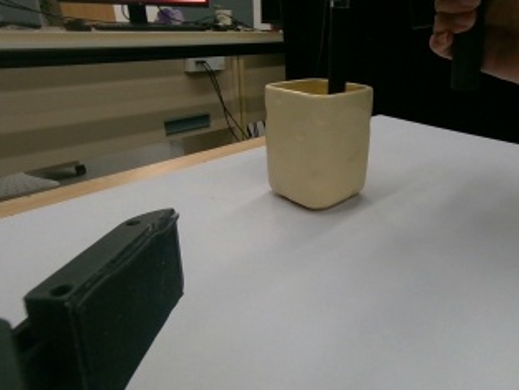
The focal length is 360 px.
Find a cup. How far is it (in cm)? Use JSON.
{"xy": [319, 141], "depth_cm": 31.0}
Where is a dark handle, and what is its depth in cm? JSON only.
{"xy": [337, 45], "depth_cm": 31.7}
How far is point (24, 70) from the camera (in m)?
1.09
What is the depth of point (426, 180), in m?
0.43
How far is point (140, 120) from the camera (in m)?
1.40
